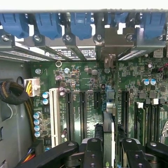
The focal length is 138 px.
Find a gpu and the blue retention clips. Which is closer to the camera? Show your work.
Gpu: pixel (108, 134), depth ≈ 13.2 cm
Blue retention clips: pixel (80, 24), depth ≈ 7.7 cm
Depths: 7.7 < 13.2
Closer to the camera: blue retention clips
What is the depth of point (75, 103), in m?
0.204
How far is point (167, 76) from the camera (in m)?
0.201
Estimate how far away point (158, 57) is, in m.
0.186
